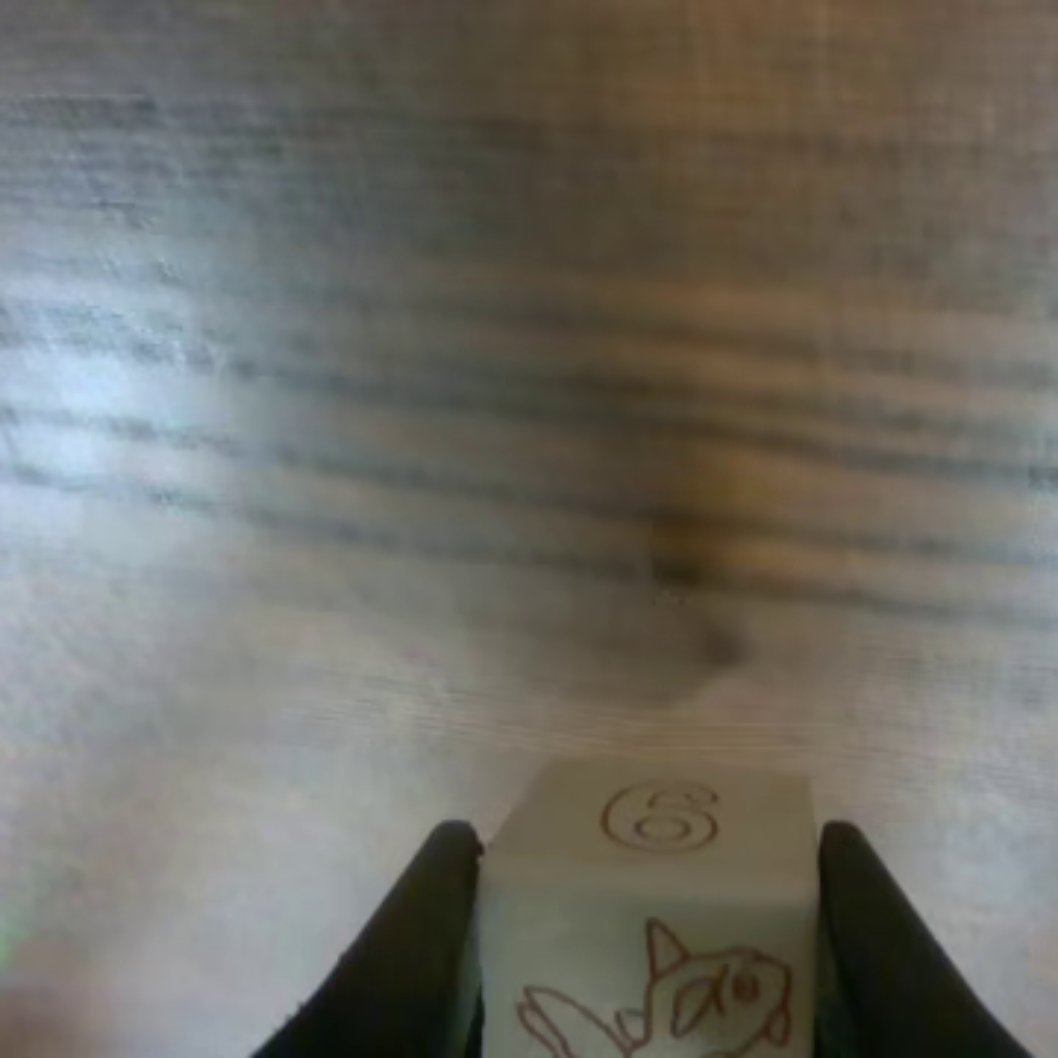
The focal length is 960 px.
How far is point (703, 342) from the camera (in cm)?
8.6
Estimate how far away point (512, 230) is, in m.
0.083
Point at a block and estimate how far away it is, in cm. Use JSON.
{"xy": [648, 862], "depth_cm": 7.7}
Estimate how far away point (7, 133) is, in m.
0.085
